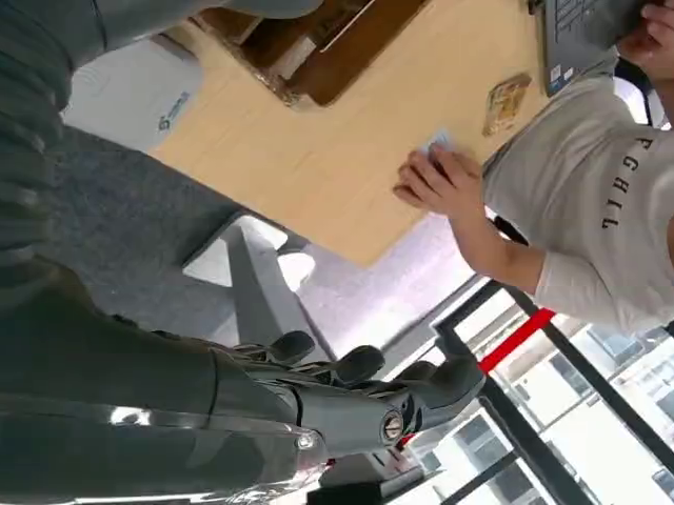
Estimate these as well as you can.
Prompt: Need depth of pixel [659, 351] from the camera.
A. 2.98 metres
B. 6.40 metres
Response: A.

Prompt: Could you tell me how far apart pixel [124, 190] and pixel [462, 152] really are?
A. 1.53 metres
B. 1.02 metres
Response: B.

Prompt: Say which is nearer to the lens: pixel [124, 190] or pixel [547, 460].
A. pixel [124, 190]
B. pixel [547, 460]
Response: A.

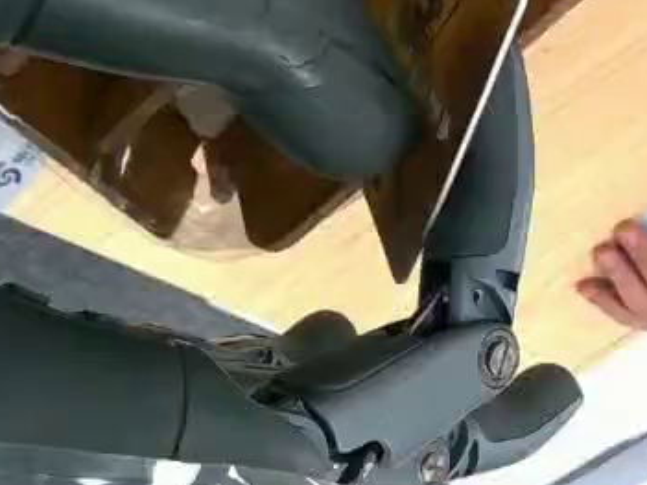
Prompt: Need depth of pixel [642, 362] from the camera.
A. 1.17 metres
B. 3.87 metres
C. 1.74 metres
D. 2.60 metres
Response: D.

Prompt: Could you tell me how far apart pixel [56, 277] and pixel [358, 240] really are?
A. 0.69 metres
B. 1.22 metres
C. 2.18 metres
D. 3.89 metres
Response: B.

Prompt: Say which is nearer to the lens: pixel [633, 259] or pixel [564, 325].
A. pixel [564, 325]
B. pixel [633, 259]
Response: B.

